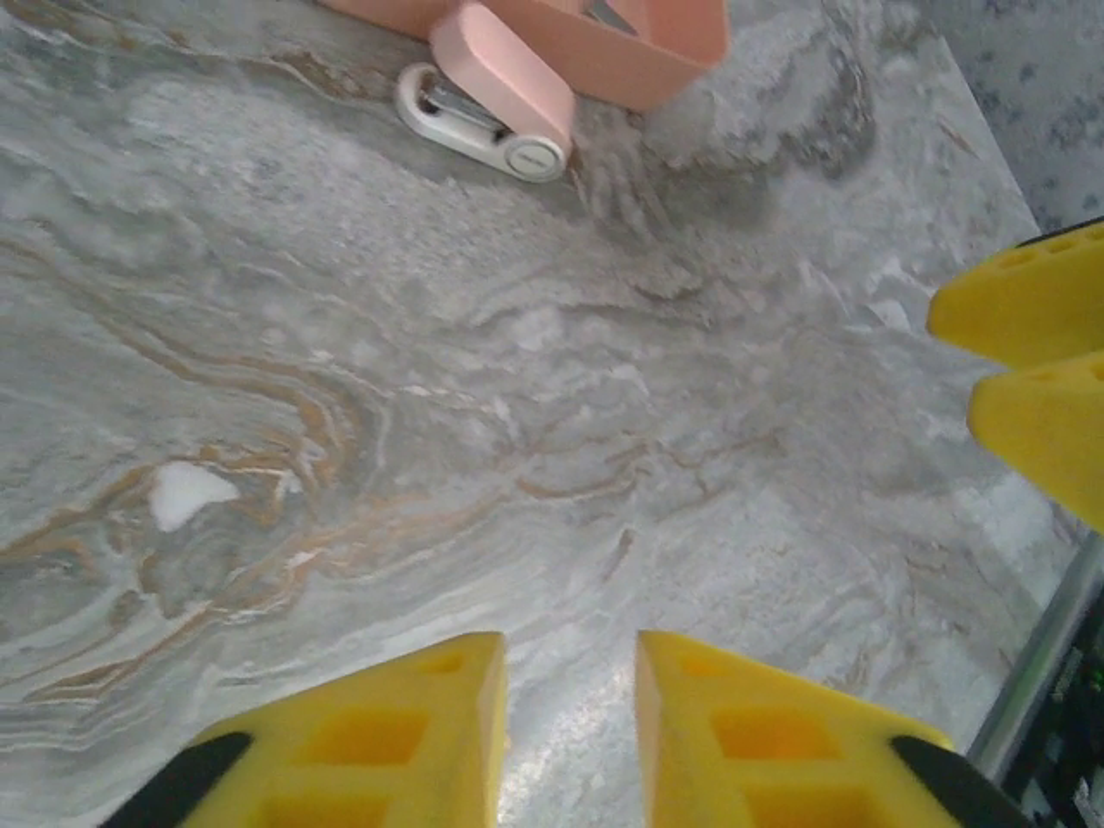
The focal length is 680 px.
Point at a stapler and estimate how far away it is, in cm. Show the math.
Location: (492, 102)
Edges: (433, 57), (570, 151)
Span in pixels = √((570 − 433)² + (151 − 57)²) = 166 px
True span ≈ 6.0 cm
Depth = focal length × true span ÷ span in pixels = 680 × 6.0 ÷ 166 = 24.6 cm
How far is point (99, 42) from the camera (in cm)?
20.6
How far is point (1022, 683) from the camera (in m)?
0.373
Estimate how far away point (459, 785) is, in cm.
6.1
